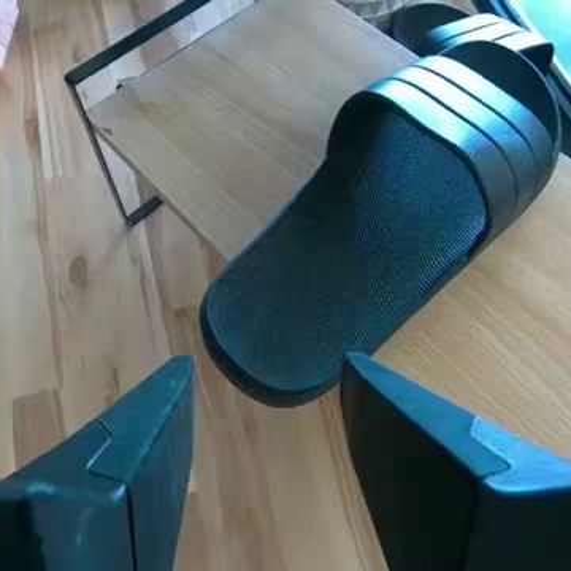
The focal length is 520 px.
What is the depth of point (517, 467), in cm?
6.1
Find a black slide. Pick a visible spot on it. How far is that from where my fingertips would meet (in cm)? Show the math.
Where the fingertips would meet: pixel (274, 374), depth ~ 10.9 cm
Black slide: pixel (432, 175), depth ~ 24.1 cm
Ahead = object depth - fingertip depth = 24.1 - 10.9 = 13.2 cm
Right of the fingertips ~ 8.7 cm
Down from the fingertips ~ -7.1 cm
Straight-line distance = sqrt(ahead**2 + right**2 + down**2) = sqrt(13.2**2 + 8.7**2 + (-7.1)**2) = 17.3 cm
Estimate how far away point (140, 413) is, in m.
0.075
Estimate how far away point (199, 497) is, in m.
0.374
